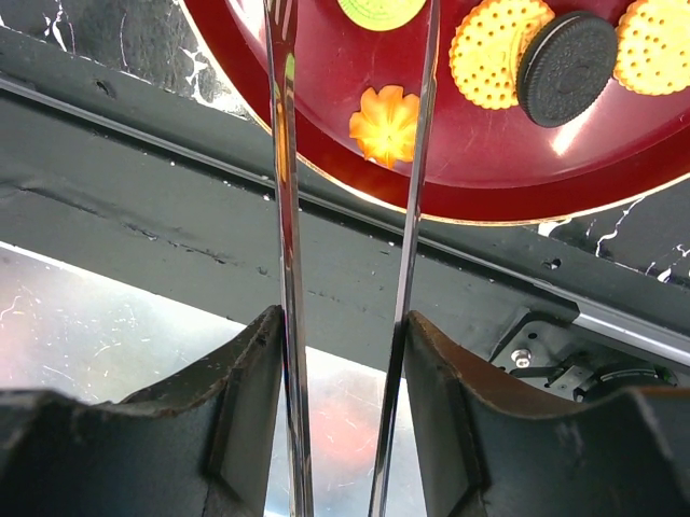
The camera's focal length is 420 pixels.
Q1. To avoid crossing, the arm entering from the image's right edge should take which object, the dark brown disc or the orange flower at pixel (384,123)?
A1. the dark brown disc

Q2. Which way, left or right, should the view swing so the shot moves off the orange flower at pixel (384,123) and onto the dark brown disc?
A2. right

